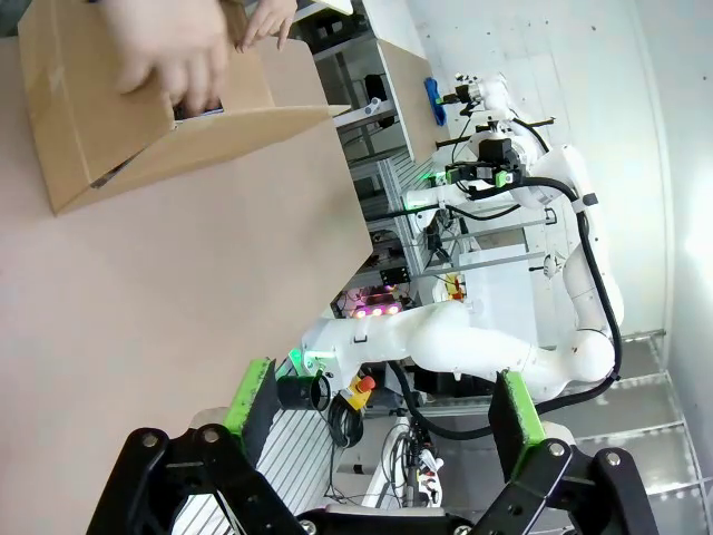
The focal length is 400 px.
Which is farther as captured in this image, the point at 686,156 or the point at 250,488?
the point at 686,156

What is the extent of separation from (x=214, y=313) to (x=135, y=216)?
18.4 centimetres

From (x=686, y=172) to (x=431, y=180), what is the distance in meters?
1.905

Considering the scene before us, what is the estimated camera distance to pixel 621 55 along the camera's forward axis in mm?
2168

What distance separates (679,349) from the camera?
2518mm

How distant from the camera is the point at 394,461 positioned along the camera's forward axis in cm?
109.7

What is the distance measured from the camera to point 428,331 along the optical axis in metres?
0.829

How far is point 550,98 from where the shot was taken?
100.22 inches

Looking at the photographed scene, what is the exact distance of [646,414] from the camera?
2343 millimetres

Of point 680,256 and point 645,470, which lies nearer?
point 645,470

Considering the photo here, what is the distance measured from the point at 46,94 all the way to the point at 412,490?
1.282 meters

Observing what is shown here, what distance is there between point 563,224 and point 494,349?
8.059ft

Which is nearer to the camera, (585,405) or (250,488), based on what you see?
(250,488)

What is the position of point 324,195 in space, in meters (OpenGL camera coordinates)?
(-0.074, 0.176, -0.901)

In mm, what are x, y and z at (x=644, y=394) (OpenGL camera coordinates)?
(2244, -941, -2508)

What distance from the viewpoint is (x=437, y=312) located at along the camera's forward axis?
858 mm

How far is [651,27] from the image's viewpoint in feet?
6.240

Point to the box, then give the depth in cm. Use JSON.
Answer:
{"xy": [124, 112], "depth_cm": 27.3}
